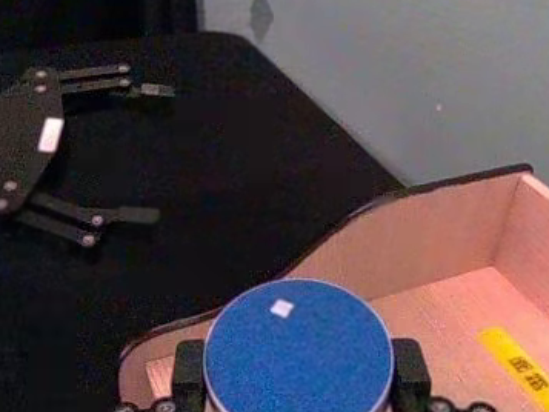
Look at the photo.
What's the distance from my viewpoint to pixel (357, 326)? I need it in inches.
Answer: Roughly 6.1 in.
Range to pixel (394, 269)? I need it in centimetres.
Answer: Depth: 27.2 cm.
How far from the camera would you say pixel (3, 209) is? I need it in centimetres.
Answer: Roughly 26.1 cm from the viewpoint.
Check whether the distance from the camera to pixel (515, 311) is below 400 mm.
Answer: Yes.
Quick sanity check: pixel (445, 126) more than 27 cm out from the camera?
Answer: Yes.
